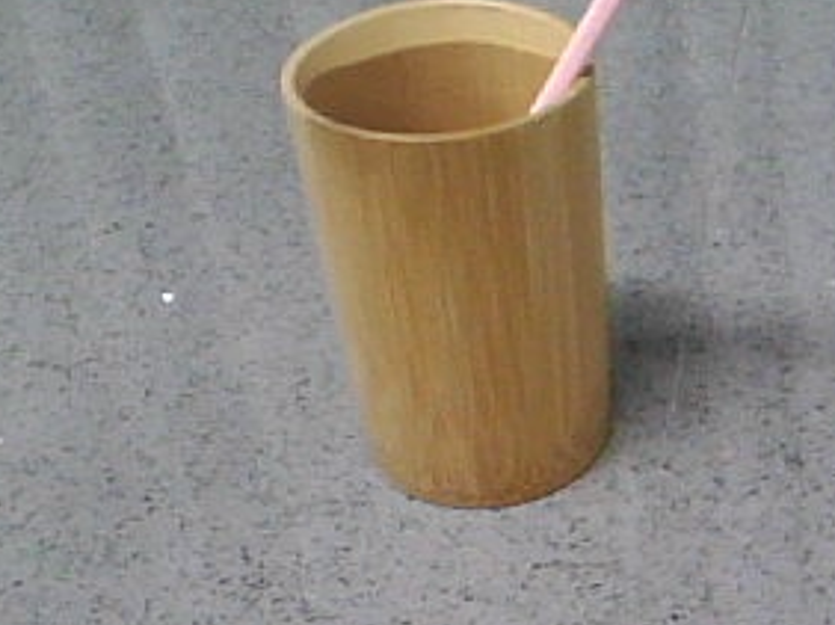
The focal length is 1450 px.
Does a 170 mm opening suffice to grasp the tan bamboo cylinder at pixel (x=457, y=250) across its width? Write 1 for yes and 0 for no.
Answer: 1
how long is the tan bamboo cylinder at pixel (x=457, y=250) actually, not in the image
Answer: roughly 146 mm
Estimate depth: the tan bamboo cylinder at pixel (x=457, y=250).
Answer: roughly 375 mm
